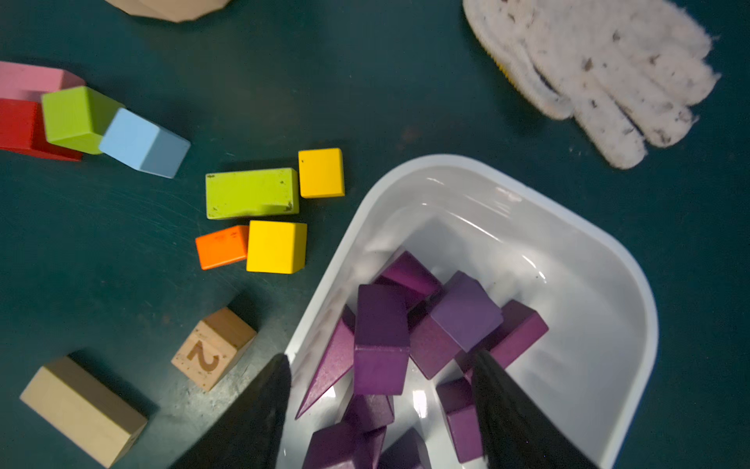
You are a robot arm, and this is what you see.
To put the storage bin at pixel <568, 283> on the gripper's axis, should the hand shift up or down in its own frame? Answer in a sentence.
Move down.
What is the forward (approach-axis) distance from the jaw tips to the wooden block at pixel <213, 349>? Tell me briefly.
Close to 4.8 cm.
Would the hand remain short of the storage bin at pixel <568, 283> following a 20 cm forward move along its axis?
no
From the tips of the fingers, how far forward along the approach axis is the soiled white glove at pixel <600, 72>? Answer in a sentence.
That'd be 16.0 cm.
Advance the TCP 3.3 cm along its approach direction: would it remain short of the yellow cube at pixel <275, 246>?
yes
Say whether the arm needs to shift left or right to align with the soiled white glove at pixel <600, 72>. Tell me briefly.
right
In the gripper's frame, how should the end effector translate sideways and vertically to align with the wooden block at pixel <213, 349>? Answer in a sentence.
Go 10.1 cm left and 5.0 cm down.
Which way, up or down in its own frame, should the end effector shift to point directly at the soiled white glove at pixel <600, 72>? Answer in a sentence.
It's up.
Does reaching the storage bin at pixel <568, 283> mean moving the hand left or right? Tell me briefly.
Easy: right.
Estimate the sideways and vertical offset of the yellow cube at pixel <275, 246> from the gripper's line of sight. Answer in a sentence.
It needs 6.4 cm left and 0.0 cm up.
